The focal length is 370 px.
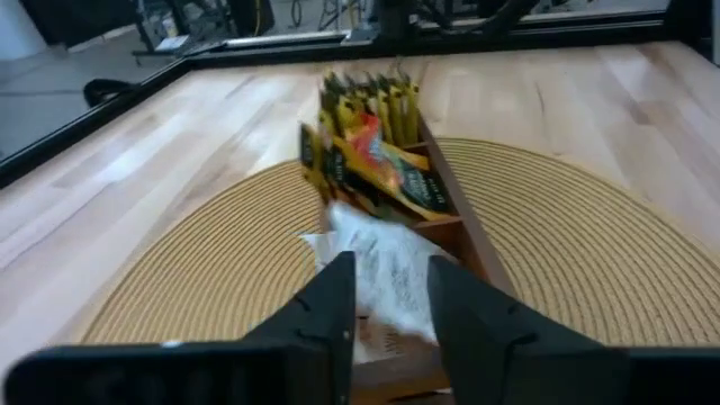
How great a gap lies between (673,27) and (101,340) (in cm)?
66.0

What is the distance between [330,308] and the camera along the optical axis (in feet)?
0.23

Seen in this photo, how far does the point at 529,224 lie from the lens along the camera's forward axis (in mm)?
243

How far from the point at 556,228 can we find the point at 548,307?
0.209 feet

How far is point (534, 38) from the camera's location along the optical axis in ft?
1.61

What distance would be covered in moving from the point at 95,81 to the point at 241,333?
519 mm

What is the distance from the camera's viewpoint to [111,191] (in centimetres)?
34.8

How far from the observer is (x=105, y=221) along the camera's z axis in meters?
0.31

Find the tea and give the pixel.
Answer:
[366,134]

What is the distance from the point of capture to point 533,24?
513 mm

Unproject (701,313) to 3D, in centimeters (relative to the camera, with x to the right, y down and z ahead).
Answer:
(17.0, 5.4, 18.2)

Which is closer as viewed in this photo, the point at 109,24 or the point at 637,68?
the point at 637,68

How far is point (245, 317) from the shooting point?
0.21 metres

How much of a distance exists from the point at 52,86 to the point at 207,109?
12.898 feet

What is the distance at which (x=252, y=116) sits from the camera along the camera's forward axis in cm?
44.4

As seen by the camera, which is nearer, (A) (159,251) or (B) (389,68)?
(A) (159,251)

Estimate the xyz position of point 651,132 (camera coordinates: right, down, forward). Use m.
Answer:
(0.247, -0.063, 0.308)

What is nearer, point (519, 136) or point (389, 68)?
point (519, 136)
